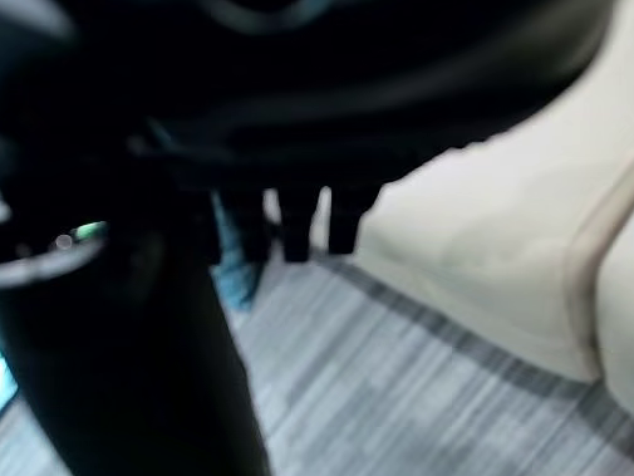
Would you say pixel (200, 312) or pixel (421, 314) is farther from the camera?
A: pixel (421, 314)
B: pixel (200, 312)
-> A: pixel (421, 314)
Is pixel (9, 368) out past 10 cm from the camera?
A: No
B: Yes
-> A: No
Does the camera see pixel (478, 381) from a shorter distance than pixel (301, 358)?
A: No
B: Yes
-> B: Yes
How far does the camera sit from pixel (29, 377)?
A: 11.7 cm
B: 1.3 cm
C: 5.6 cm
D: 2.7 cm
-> C: 5.6 cm
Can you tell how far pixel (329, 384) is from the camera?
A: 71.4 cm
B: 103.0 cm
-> A: 71.4 cm
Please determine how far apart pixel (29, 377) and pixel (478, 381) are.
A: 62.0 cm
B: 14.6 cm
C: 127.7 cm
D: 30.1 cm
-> A: 62.0 cm
